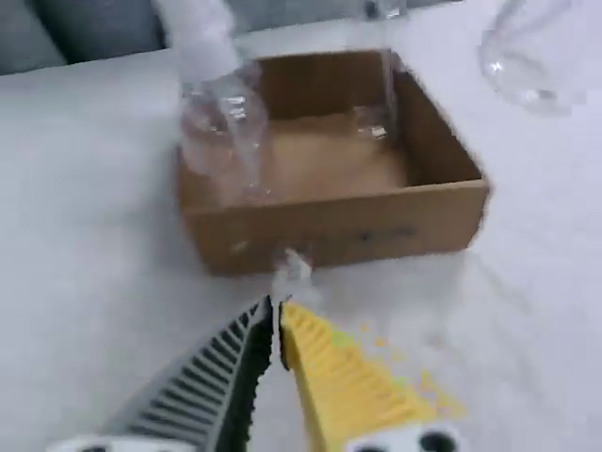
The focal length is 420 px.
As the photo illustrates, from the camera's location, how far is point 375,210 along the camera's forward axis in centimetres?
22.5

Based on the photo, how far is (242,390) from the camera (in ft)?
0.32

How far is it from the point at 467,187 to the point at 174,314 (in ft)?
0.57

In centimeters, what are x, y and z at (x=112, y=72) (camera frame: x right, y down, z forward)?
(-19.5, -16.0, 43.7)

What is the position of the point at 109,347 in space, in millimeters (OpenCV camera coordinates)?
(-104, 64, 230)

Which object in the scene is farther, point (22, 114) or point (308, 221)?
point (22, 114)

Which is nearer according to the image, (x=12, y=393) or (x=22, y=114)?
(x=12, y=393)

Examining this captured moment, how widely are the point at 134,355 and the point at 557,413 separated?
0.670ft

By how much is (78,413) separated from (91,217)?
14.5cm

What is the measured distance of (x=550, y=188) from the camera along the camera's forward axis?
271 millimetres

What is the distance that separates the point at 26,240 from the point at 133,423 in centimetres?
26.4

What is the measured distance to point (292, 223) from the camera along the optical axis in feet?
0.74

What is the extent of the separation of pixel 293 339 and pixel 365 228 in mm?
129

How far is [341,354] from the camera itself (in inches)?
4.17

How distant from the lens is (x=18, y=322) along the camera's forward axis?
24.8cm

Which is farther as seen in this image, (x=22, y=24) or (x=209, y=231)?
(x=22, y=24)

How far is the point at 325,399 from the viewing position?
0.09 meters

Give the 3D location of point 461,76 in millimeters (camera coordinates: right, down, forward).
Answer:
(138, -132, 372)

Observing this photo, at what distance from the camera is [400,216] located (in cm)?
23.0

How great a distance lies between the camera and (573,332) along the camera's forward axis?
0.21 m

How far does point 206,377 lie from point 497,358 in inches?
6.29
